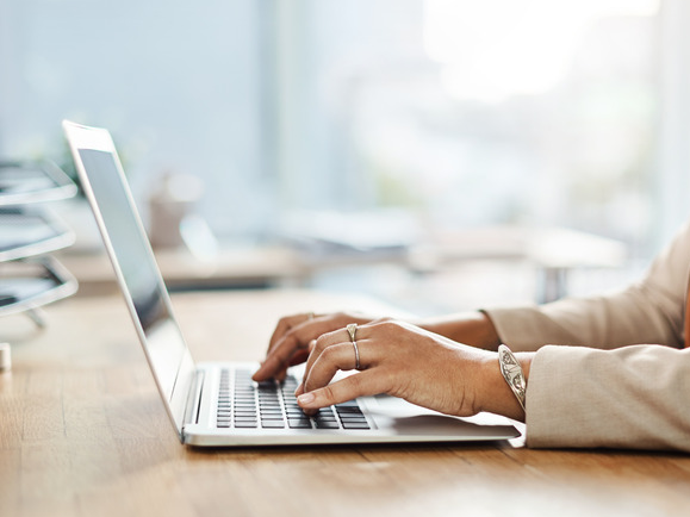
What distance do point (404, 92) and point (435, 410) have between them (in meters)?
3.12

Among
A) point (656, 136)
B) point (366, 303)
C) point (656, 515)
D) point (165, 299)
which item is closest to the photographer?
point (656, 515)

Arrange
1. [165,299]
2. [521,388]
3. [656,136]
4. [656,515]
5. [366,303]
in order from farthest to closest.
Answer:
[656,136], [366,303], [165,299], [521,388], [656,515]

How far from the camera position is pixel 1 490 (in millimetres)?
763

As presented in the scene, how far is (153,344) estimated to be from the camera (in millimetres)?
955

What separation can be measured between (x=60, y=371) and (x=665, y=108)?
2.82 m

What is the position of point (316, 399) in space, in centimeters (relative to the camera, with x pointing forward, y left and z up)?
(88, 3, -14)

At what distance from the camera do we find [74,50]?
11.6 feet

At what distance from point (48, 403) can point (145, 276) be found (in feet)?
0.62

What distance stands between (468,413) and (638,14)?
325 cm

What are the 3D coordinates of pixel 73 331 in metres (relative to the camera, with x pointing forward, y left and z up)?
(1.64, 0.49, -0.13)

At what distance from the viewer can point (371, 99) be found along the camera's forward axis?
153 inches

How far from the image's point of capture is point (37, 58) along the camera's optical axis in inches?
138

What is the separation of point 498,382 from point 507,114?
3.17m

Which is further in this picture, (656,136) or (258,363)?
(656,136)

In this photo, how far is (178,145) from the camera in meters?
3.71

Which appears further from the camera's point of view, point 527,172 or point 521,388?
point 527,172

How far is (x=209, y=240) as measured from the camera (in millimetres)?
3574

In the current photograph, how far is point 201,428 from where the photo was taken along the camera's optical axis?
0.86 meters

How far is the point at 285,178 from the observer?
12.7ft

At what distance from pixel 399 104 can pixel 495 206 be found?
0.62 meters

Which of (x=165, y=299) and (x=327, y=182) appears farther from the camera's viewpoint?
(x=327, y=182)

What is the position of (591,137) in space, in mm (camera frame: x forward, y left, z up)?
(3883, -1082, 531)
